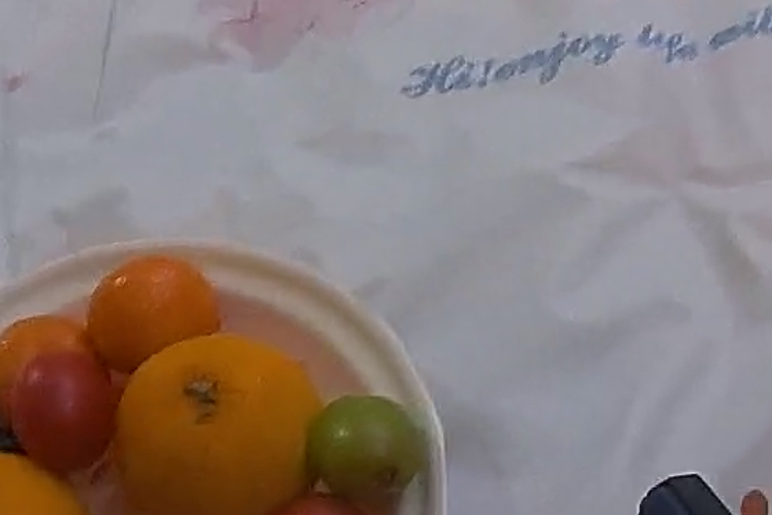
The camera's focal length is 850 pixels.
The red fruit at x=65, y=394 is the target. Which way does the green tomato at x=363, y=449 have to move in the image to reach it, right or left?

left

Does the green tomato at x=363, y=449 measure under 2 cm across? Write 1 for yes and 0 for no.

0

